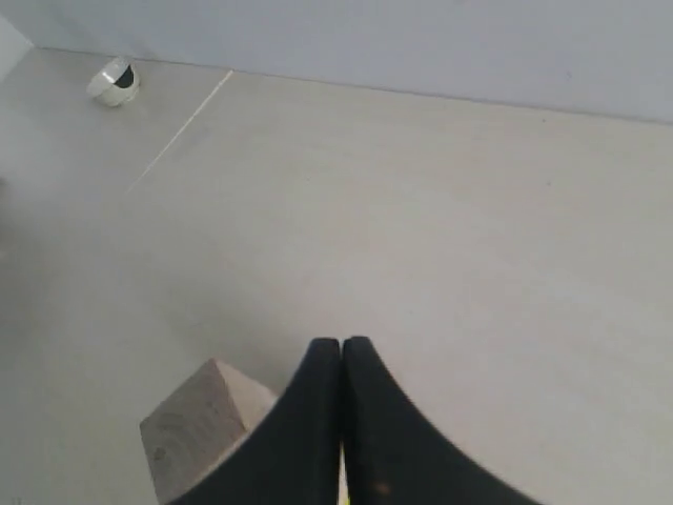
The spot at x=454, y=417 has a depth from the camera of 37 centimeters.
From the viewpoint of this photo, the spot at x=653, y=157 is 41 centimeters away.
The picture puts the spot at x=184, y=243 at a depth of 69 centimeters.
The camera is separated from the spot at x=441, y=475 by 7 centimeters.
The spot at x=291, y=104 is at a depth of 75 centimeters.
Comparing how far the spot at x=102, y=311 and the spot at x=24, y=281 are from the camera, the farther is the spot at x=24, y=281.
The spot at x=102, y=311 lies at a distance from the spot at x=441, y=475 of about 71 centimeters.
